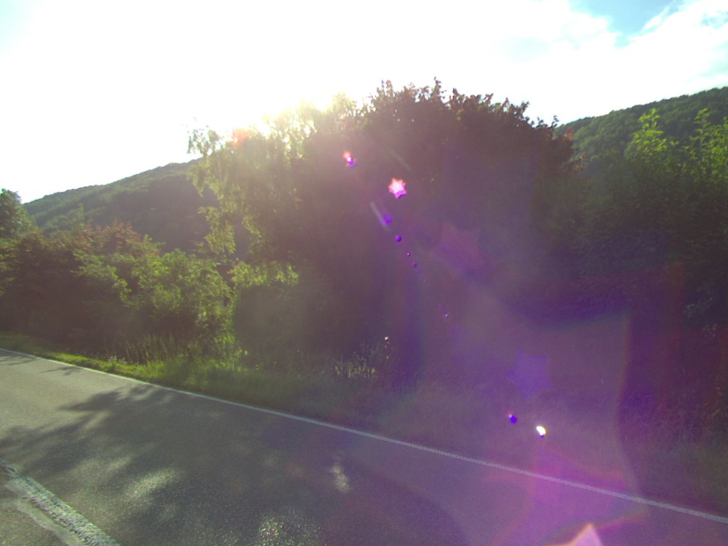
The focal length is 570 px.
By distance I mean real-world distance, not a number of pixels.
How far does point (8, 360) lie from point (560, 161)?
14048 mm

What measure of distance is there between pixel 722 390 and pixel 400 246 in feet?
24.0

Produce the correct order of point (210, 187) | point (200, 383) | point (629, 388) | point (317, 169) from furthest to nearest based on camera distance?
point (210, 187) → point (317, 169) → point (200, 383) → point (629, 388)

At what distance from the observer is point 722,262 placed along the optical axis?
24.2 feet

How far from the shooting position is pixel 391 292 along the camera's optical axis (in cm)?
1131

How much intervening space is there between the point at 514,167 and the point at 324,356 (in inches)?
249

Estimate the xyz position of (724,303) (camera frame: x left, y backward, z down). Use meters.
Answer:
(-5.14, -7.59, 0.42)

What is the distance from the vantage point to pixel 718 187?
7582 millimetres

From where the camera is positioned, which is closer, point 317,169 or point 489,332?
point 489,332

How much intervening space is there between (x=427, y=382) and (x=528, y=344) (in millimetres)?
2611

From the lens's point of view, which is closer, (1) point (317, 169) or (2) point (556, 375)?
(2) point (556, 375)

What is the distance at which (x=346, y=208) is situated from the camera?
11.3 meters

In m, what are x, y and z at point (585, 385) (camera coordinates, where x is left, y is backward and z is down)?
(-3.83, -9.42, 1.89)

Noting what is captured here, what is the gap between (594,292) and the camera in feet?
28.1

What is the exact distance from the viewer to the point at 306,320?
493 inches

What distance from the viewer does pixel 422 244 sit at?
1151cm

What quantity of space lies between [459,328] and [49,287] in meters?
17.6

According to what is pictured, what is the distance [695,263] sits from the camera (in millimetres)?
7533

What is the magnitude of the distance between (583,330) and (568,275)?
121 cm

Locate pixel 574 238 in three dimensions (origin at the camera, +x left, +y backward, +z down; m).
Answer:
(-3.72, -9.71, -0.59)

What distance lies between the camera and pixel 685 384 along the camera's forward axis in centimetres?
823

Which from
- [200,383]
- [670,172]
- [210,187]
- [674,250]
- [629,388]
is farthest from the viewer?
[210,187]

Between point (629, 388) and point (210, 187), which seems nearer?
point (629, 388)
